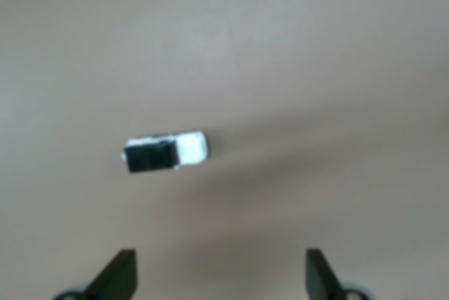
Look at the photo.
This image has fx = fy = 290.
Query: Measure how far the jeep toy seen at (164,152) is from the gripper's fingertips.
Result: 0.305 metres
